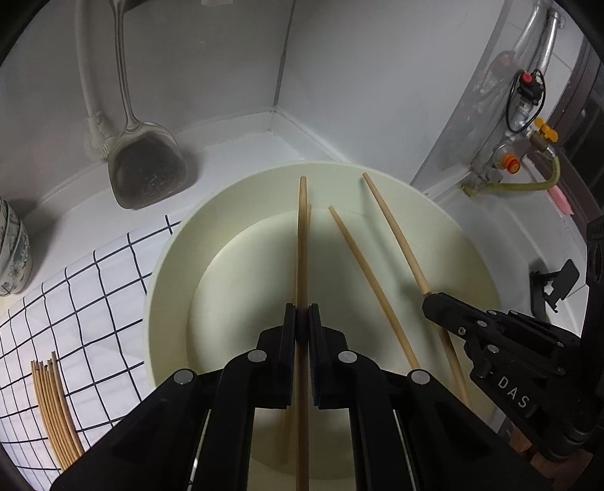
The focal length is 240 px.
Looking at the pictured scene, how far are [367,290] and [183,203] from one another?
0.23 meters

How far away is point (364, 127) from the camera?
24.7 centimetres

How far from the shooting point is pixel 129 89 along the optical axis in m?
0.18

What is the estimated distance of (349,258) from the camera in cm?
22.7

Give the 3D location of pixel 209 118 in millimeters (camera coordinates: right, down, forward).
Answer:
(-138, -192, 301)

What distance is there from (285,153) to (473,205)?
38.2 cm

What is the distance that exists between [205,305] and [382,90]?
27.1 centimetres

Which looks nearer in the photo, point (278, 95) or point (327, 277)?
point (327, 277)

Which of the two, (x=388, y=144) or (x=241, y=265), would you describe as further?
(x=388, y=144)

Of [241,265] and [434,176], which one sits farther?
[434,176]

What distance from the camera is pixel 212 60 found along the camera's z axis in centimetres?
22.7

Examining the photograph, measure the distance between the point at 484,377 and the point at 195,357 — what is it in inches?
7.19

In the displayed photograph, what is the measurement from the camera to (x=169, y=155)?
22.2 centimetres

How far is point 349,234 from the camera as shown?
240 mm

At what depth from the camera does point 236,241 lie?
0.698ft

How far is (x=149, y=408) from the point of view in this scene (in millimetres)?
44

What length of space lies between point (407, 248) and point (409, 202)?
0.08 m

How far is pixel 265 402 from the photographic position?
0.201ft

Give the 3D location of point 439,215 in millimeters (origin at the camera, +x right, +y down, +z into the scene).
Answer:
(144, -32, 216)

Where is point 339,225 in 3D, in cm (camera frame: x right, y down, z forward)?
(3.9, -2.1, 24.4)

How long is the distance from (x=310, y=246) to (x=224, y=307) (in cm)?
9.7

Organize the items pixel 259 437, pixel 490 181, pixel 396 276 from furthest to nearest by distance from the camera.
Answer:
pixel 490 181
pixel 396 276
pixel 259 437

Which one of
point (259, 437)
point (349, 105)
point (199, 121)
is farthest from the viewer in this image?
point (199, 121)
